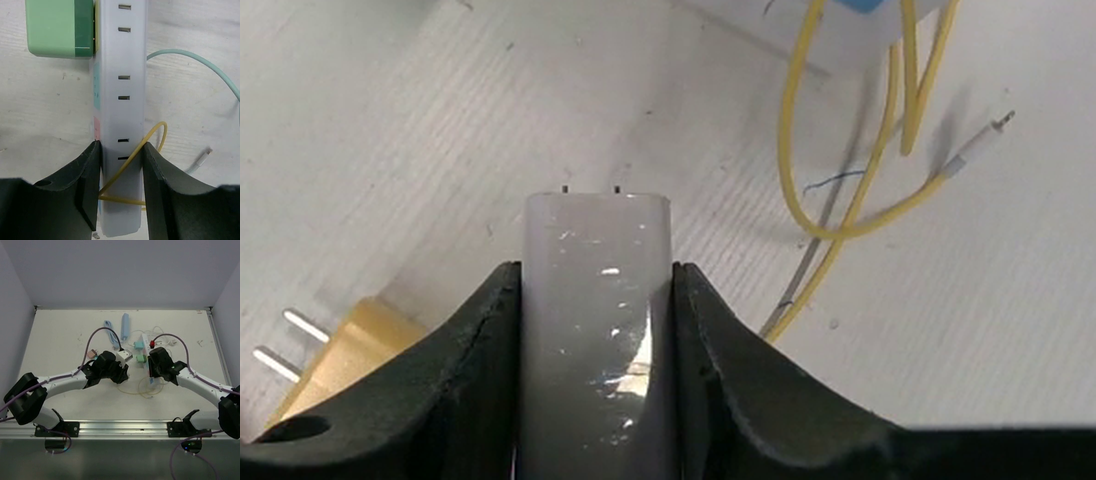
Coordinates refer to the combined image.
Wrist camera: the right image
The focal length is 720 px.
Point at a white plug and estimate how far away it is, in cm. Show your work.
Pixel: (600, 387)
Edge pixels: (520, 353), (673, 353)
Apparent size = 673 - 520 = 153 px
Actual size ~ 2.6 cm
Depth = focal length * actual size / apparent size = 720 * 2.6 / 153 = 12.2 cm
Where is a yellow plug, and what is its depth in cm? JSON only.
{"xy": [356, 348], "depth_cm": 18.6}
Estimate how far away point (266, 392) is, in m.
0.203
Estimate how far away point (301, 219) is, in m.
0.210
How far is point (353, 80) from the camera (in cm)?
21.6
